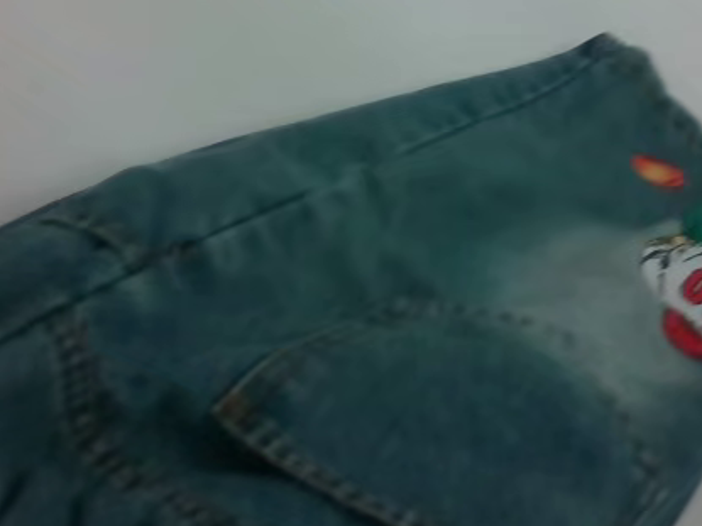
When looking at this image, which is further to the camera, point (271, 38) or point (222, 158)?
point (271, 38)

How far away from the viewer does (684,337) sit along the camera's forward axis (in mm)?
422

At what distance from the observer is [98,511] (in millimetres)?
257

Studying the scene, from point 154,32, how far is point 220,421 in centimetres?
18.6

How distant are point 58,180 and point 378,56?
19.2 cm

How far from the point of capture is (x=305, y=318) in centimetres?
34.0

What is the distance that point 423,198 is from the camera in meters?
0.413

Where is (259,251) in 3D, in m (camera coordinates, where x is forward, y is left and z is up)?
(0.348, 0.031, 0.004)

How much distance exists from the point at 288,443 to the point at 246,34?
0.210m

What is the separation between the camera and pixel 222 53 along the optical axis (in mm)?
423

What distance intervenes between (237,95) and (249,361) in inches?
5.47

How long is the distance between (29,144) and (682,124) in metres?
0.357

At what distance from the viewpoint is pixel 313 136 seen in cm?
40.5

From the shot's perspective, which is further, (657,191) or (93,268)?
(657,191)

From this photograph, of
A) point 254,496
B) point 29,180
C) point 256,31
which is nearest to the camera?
point 254,496

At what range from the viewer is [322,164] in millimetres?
396

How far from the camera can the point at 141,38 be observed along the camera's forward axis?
0.404 m

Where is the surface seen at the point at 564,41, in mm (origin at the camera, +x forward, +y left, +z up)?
(580, -118, 124)

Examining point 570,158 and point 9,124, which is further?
point 570,158

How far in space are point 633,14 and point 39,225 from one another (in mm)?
454

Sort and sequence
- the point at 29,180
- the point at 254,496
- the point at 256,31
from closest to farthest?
the point at 254,496 < the point at 29,180 < the point at 256,31

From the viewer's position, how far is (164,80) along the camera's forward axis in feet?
1.297

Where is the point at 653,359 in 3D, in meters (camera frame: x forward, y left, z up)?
(0.403, -0.114, -0.036)
